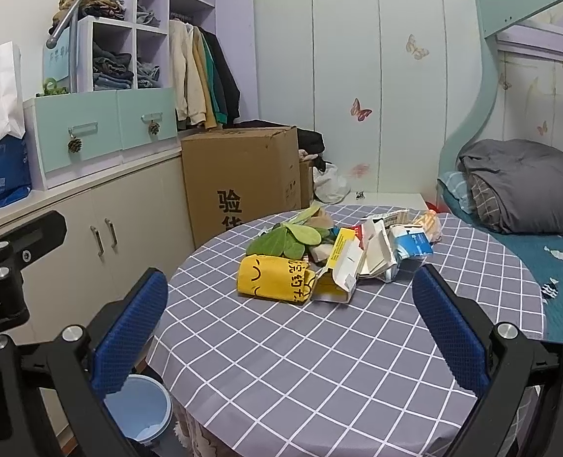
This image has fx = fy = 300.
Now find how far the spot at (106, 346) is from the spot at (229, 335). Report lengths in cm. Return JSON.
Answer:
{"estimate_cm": 28.0}
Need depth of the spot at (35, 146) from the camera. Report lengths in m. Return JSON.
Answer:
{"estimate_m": 0.688}
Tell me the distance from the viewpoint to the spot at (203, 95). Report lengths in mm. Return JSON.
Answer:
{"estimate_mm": 1335}
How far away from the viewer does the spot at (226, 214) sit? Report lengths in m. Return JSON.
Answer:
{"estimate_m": 1.302}
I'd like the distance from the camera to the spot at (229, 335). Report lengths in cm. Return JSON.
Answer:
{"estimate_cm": 33.4}
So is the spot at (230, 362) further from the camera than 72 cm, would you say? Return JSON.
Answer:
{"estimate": false}
